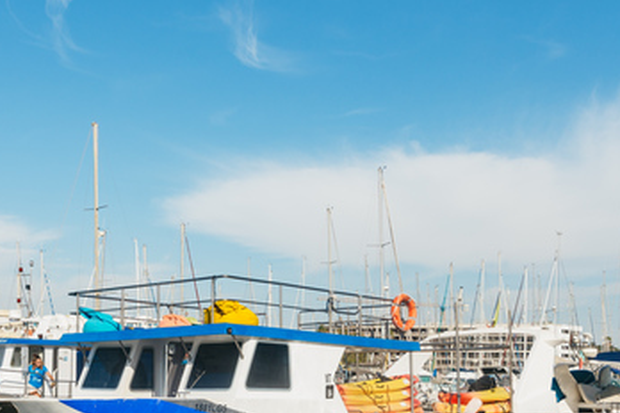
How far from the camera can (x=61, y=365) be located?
22.8m

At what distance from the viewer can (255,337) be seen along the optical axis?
46.1ft

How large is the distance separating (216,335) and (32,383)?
36.3 feet

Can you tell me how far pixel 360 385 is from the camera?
17226mm

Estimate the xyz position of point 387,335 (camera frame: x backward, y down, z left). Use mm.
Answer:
(-19802, 3290, -1907)

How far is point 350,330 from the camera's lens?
1848 cm

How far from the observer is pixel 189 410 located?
41.3 feet

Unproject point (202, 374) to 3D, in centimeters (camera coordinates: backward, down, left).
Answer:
(-1423, 315, 201)

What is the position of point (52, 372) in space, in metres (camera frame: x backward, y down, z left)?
(-21.01, 4.69, 7.22)

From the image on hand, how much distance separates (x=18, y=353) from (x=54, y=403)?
1387 cm

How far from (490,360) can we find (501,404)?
5287 cm

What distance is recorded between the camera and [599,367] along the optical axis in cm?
2911

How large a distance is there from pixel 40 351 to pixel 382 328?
11551mm

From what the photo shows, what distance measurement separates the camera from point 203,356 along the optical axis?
14354mm

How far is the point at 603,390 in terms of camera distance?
2745 cm

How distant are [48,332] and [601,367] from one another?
63.3 feet

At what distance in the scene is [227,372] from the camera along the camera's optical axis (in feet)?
46.3
